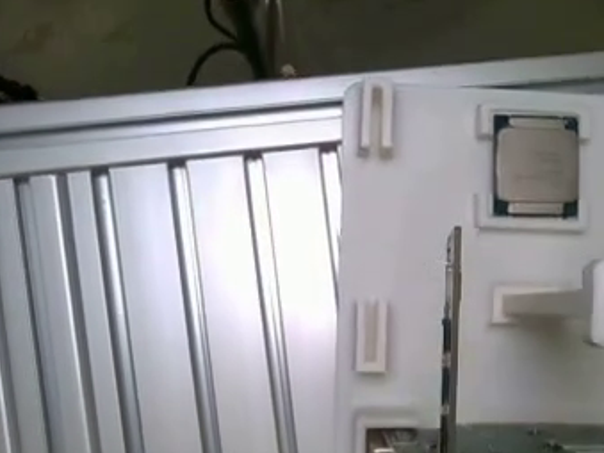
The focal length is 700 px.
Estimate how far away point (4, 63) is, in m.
1.173
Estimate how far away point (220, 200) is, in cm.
36.7
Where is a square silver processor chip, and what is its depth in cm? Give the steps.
Pixel: (533, 148)
Endpoints: (537, 116), (537, 214)
Span in the image = 214 − 116 = 98 px
True span ≈ 5.0 cm
Depth = focal length × true span ÷ span in the image = 700 × 5.0 ÷ 98 = 35.7 cm
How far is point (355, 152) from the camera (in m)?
0.359
